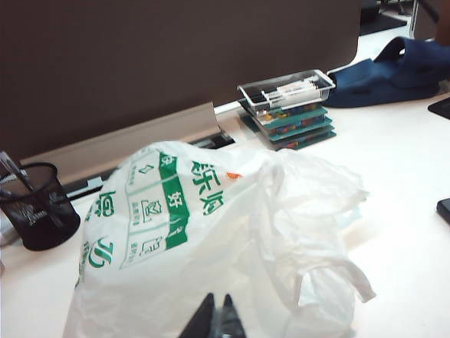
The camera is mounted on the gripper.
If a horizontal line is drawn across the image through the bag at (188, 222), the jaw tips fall below it.
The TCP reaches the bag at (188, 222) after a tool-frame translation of 53 millimetres left, 127 millimetres down and 199 millimetres forward.
